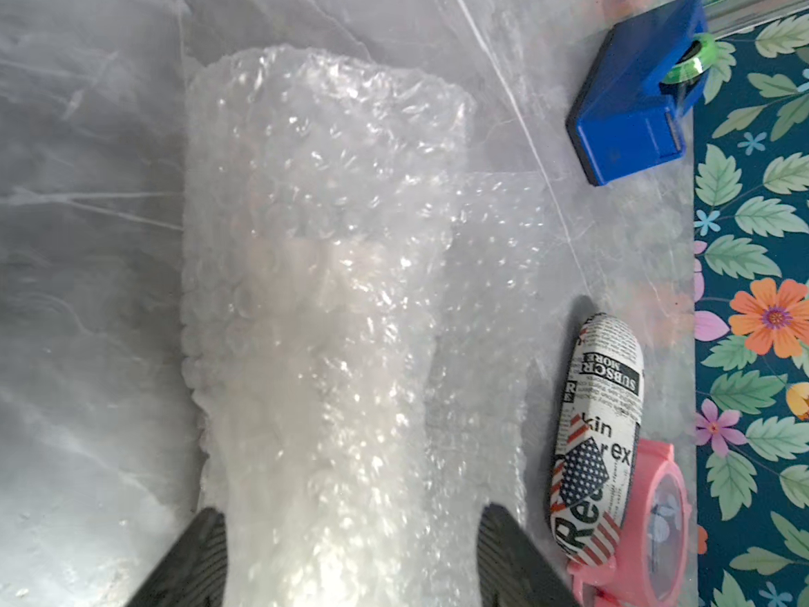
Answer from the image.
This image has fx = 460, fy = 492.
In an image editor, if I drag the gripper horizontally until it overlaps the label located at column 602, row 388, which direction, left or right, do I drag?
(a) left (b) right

(b) right

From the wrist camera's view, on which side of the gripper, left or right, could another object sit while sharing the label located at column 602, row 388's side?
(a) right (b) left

(a) right

